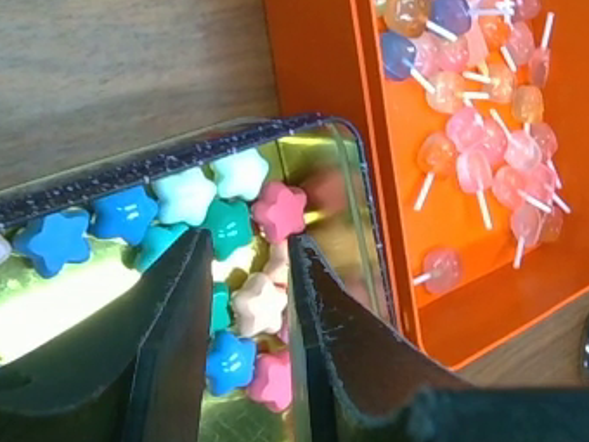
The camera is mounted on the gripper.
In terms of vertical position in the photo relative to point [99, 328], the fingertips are further up.
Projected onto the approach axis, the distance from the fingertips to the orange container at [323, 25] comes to 11.6 cm.
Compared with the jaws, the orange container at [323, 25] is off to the right.
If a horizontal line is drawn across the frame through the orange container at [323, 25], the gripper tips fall below it.
